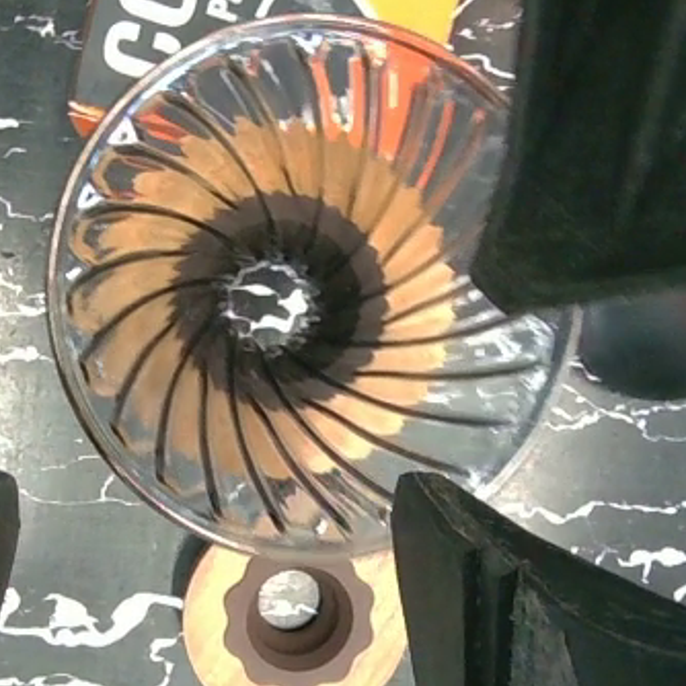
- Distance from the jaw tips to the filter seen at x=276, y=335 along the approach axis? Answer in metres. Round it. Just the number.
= 0.07
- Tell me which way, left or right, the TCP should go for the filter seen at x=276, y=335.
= right
